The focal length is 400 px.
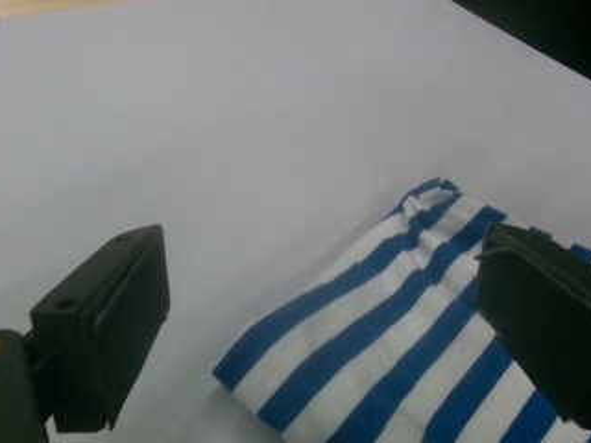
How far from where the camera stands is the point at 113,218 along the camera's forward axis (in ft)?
0.54

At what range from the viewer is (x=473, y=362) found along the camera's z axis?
0.16 metres

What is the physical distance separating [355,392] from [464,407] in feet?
0.14

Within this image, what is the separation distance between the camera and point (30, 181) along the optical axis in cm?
16.4

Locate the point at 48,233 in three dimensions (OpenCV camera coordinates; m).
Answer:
(-0.096, 0.005, 0.152)

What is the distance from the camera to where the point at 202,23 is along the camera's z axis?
278 millimetres

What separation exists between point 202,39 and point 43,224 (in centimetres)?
16.9

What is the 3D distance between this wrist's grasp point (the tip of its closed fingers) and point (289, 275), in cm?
5.7

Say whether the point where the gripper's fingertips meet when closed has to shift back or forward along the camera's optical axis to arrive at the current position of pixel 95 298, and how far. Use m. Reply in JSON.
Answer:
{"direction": "back", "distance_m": 0.048}

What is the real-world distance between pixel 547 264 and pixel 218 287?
113 millimetres

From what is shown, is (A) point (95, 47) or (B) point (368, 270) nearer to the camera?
(B) point (368, 270)

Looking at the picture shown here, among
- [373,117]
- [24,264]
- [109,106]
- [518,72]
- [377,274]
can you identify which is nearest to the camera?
[24,264]

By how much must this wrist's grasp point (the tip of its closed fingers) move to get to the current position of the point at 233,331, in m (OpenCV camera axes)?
(-0.029, 0.033, 0.034)

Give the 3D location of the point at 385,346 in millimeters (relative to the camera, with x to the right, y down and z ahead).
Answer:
(34, 48, 155)

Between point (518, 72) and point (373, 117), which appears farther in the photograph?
point (518, 72)

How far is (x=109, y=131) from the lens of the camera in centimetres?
19.3

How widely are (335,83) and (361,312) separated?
0.557 feet

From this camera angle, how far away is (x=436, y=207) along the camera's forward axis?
0.676 ft

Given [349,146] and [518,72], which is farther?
[518,72]

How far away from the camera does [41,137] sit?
0.18 metres

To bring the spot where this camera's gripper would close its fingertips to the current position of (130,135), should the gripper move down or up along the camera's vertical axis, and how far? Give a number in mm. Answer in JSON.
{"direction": "up", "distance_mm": 50}

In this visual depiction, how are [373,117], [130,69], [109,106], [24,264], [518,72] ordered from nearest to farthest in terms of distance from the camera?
1. [24,264]
2. [109,106]
3. [130,69]
4. [373,117]
5. [518,72]

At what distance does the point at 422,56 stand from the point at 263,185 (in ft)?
0.70

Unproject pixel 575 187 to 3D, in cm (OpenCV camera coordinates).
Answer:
(18.1, -2.2, 26.4)

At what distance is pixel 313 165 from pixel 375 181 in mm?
36

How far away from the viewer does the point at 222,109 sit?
22.4 centimetres

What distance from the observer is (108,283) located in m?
0.07
